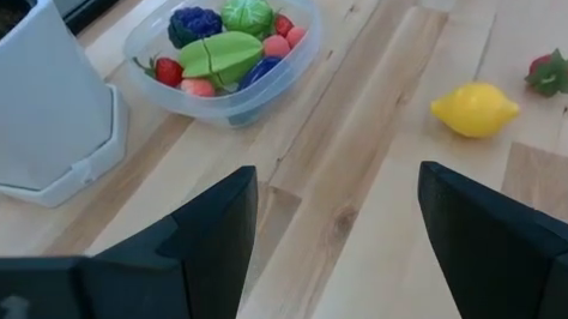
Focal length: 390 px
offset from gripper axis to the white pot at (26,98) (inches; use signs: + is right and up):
(-8, -1)
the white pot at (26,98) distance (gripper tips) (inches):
10
